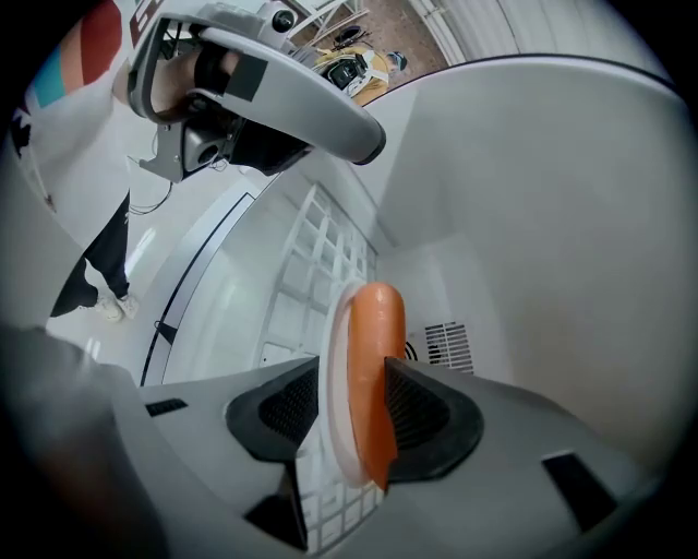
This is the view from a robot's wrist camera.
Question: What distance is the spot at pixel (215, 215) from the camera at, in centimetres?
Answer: Roughly 33 centimetres

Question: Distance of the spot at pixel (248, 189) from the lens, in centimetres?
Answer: Roughly 43 centimetres

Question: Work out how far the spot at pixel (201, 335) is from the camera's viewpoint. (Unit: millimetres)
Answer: Roughly 206 millimetres

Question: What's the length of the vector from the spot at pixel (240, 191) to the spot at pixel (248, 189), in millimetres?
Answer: Roughly 31 millimetres

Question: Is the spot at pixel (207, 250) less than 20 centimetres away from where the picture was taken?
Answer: Nope

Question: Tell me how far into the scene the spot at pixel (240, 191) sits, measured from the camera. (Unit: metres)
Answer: Roughly 0.41 metres

